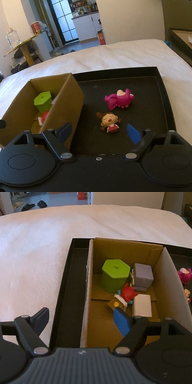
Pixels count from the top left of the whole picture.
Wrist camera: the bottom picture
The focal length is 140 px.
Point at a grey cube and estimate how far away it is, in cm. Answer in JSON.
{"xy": [142, 276], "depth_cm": 25.9}
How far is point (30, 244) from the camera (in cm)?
44.7
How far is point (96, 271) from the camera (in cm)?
31.5
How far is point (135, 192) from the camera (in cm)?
135.9
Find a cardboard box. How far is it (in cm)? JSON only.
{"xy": [175, 282], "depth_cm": 20.4}
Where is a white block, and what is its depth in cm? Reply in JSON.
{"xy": [142, 308], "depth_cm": 24.0}
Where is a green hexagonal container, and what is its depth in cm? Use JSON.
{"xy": [114, 278], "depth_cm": 24.9}
